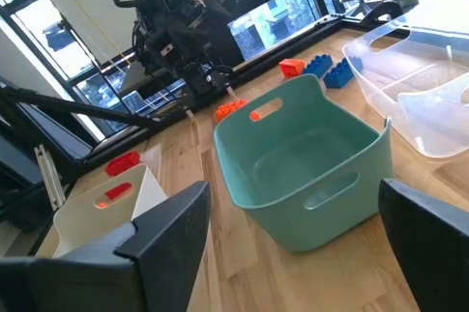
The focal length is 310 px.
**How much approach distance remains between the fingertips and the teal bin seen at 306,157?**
26.4 cm.

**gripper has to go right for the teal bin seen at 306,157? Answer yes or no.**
Yes.

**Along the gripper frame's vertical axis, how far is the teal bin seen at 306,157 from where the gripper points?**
Down: 10.4 cm.

